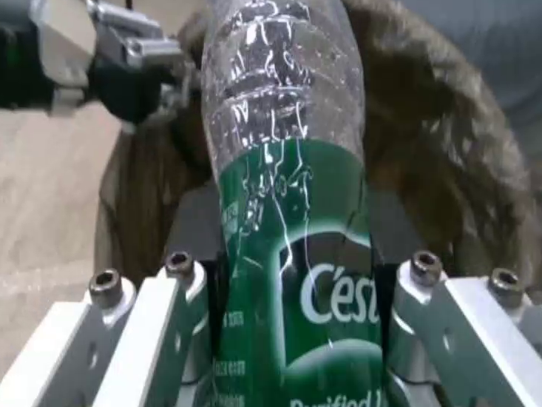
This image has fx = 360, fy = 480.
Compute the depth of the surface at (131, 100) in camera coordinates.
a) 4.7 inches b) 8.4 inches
b
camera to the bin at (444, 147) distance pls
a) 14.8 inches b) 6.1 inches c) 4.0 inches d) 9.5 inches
d
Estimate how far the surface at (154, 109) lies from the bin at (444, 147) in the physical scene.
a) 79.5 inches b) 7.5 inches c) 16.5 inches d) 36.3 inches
b
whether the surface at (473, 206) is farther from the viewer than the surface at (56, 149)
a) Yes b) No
b
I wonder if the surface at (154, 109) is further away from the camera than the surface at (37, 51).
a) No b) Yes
b
